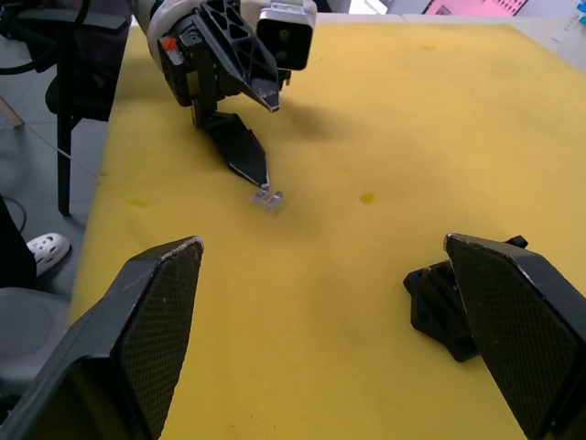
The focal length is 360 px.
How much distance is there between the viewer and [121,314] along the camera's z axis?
0.06 metres

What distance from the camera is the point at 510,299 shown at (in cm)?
7.5

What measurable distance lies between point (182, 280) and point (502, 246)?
0.249 ft

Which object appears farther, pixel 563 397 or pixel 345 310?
pixel 345 310

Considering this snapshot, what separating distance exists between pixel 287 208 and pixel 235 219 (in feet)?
0.11

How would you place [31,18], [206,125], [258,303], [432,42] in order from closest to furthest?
[258,303] → [206,125] → [432,42] → [31,18]

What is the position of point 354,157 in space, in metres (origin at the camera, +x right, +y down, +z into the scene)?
(0.044, -0.046, 0.278)

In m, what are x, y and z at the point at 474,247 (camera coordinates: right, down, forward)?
(0.044, 0.007, 0.090)

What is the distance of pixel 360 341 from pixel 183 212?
0.13m

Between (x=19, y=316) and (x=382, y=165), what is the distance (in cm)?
34.2

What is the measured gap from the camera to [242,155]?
0.839 ft

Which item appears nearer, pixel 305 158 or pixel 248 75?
pixel 248 75

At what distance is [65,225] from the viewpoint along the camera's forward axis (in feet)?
3.54

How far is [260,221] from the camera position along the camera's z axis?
0.23 meters

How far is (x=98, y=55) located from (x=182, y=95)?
756 mm

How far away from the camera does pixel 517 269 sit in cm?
7.3

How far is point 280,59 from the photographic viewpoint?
268 mm

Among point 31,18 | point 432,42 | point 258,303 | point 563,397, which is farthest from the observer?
point 31,18

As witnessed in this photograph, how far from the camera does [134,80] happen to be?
0.32m

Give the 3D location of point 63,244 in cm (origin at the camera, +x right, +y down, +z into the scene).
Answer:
(-65.8, 7.4, 100.7)

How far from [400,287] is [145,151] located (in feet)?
0.64

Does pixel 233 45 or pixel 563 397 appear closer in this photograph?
pixel 563 397

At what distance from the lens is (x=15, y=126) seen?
1.33m
